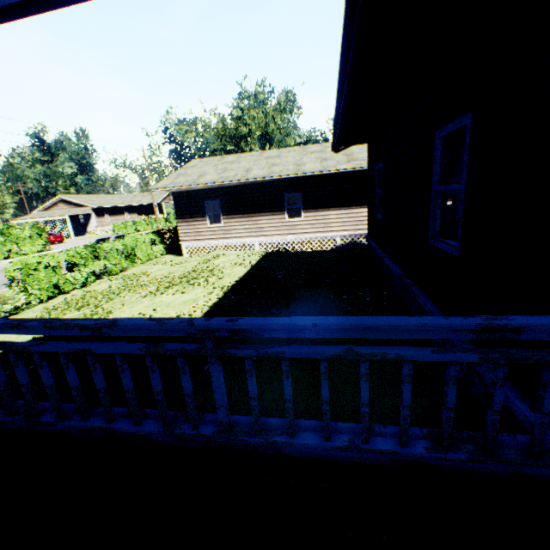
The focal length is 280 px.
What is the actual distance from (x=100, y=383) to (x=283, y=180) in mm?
15169

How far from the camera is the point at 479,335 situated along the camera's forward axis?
1577 mm

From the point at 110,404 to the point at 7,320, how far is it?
108 centimetres

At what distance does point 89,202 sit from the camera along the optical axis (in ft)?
149

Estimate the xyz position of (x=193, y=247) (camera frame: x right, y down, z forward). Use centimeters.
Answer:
(-536, -179, 1814)

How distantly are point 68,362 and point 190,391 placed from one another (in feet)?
3.51

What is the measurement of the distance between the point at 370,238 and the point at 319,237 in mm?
6393

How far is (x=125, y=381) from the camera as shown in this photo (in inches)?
85.9

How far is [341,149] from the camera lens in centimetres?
1091

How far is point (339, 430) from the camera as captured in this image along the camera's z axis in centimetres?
213

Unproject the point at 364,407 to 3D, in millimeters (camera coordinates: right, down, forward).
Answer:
(609, 901, 1865)

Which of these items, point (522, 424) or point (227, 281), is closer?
point (522, 424)

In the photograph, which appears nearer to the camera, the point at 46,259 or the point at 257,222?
the point at 46,259

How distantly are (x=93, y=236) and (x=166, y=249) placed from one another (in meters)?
30.0

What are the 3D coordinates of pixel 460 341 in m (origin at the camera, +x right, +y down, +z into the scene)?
(2.14, 0.77, 3.18)

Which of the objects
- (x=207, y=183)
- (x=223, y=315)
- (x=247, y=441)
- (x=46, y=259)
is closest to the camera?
(x=247, y=441)

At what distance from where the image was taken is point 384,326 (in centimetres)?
165

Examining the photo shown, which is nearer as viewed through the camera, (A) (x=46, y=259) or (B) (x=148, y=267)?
(A) (x=46, y=259)

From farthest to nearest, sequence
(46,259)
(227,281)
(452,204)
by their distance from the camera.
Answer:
(46,259), (452,204), (227,281)

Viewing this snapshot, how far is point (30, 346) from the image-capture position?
7.36 ft

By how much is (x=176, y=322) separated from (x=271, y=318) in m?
0.67

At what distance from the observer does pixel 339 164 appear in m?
14.7

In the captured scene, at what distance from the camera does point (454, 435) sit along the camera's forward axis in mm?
2008
